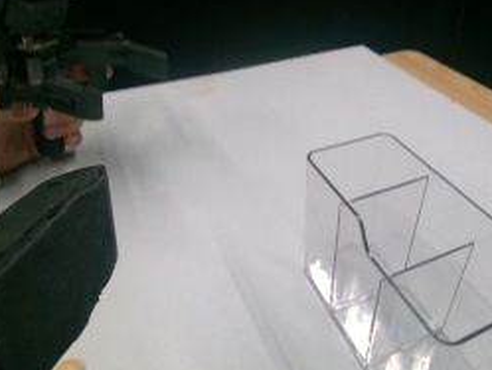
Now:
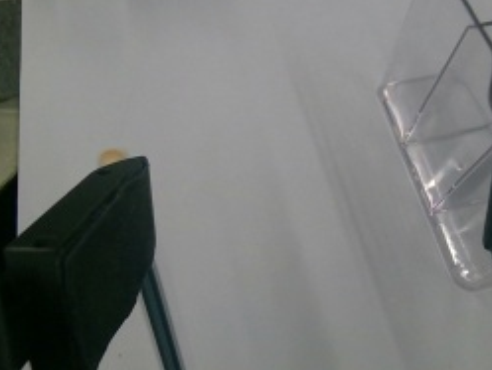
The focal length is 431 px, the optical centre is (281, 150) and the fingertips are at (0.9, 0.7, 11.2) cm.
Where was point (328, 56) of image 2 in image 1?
[258, 249]
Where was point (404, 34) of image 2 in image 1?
[307, 221]
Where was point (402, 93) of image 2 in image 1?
[319, 268]
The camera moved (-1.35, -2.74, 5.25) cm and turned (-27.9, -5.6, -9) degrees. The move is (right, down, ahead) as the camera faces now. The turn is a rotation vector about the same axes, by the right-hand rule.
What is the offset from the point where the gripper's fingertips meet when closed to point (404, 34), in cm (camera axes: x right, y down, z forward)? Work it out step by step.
Same point in image 1: (307, 221)
Lens distortion: small
With the camera's turn undone = (307, 221) rotated by (27.9, 5.6, 9) degrees = (357, 13)
Disparity in x = 357 − 404 = -47 px
Pixels from centre = 357 − 281 = 76 px
Depth = (focal length × move right − pixels from centre × move ahead) ÷ disparity = (431 × (-1.35) − 76 × 5.25) ÷ (-47) = (-581.85 − 399) ÷ (-47) = -980.85 ÷ (-47) = 20.9 cm
Right of the camera = (x − centre x) × depth ÷ focal length = (404 − 281) × 20.9 ÷ 431 = 6.0 cm
Down from the camera = (y − centre y) × depth ÷ focal length = (34 − 150) × 20.9 ÷ 431 = -5.6 cm
Offset = (right, down, depth) − fingertips = (6.0, -5.6, 20.9) − (0.9, 0.7, 11.2) = (5.1, -6.3, 9.7) cm
Between the fingers? no
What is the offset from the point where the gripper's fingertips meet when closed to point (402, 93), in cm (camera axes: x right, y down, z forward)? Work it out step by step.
Same point in image 1: (319, 268)
Lens distortion: small
With the camera's turn undone = (319, 268) rotated by (27.9, 5.6, 9) degrees = (359, 63)
Disparity in x = 359 − 402 = -43 px
Pixels from centre = 359 − 281 = 78 px
Depth = (focal length × move right − pixels from centre × move ahead) ÷ disparity = (431 × (-1.35) − 78 × 5.25) ÷ (-43) = (-581.85 − 409.5) ÷ (-43) = -991.35 ÷ (-43) = 23.1 cm
Right of the camera = (x − centre x) × depth ÷ focal length = (402 − 281) × 23.1 ÷ 431 = 6.5 cm
Down from the camera = (y − centre y) × depth ÷ focal length = (93 − 150) × 23.1 ÷ 431 = -3.1 cm
Offset = (right, down, depth) − fingertips = (6.5, -3.1, 23.1) − (0.9, 0.7, 11.2) = (5.6, -3.8, 11.9) cm
Between the fingers? no
